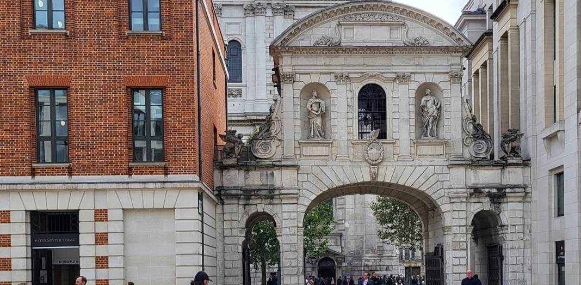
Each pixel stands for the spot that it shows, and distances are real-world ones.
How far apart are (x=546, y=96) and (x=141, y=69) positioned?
1496 cm

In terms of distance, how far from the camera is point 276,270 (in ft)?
251

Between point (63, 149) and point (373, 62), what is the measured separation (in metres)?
12.1

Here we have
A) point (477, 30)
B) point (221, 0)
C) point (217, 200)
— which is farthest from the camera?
point (221, 0)

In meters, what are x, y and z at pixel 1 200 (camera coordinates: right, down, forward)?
(-8.87, 1.79, 28.29)

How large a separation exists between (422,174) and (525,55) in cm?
678

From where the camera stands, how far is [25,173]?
93.2 ft

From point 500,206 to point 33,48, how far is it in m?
17.7

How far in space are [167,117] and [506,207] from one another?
13.6 metres

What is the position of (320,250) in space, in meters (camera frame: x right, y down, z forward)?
(1.96, 7.12, 59.94)

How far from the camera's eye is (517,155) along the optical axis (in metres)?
34.6

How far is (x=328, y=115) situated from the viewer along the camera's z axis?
34.5m

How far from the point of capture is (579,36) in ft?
99.7

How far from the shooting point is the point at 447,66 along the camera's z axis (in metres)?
34.4

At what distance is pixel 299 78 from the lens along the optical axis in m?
34.4

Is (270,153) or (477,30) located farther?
(477,30)

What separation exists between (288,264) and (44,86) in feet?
36.2

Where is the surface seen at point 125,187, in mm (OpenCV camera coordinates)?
(-5114, 1385, 28401)

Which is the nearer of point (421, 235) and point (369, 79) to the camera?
point (369, 79)

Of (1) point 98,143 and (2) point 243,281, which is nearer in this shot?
(1) point 98,143

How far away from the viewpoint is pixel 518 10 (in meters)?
37.7

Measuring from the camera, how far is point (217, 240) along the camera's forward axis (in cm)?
3357

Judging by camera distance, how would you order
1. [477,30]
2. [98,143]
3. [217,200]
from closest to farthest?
[98,143]
[217,200]
[477,30]
